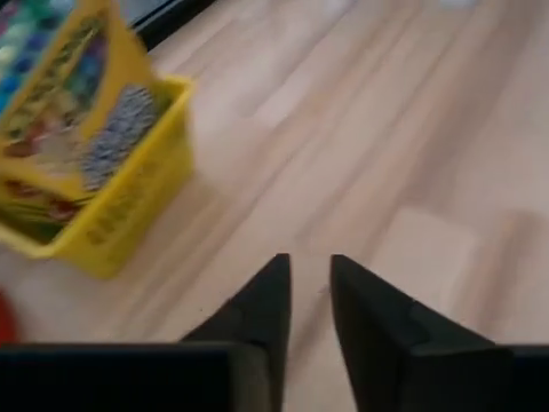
Input: Would you say the yellow-and-green crayon box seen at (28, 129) is less than 2.3 inches from the gripper's fingertips?
Output: No
Input: Along the gripper's pointing direction, would the yellow basket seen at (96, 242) lie beyond a 1 inch advance?
Output: Yes
Input: gripper axis vs the yellow basket: inside 2 inches?
Output: No
